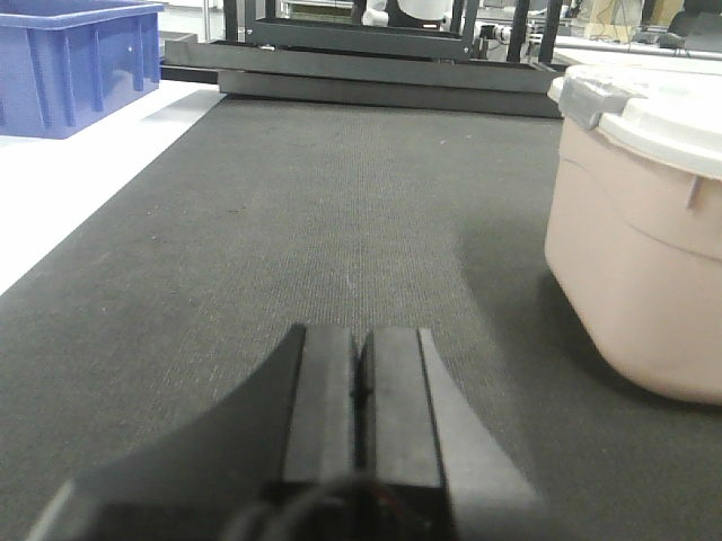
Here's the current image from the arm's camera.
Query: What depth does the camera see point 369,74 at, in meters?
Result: About 0.961 m.
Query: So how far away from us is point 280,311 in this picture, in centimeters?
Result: About 38.1 cm.
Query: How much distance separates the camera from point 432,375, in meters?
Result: About 0.096 m.
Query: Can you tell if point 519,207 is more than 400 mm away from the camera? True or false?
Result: True.
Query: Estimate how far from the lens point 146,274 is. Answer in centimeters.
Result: About 41.8 cm.
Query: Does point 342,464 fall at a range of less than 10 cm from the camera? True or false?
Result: True.
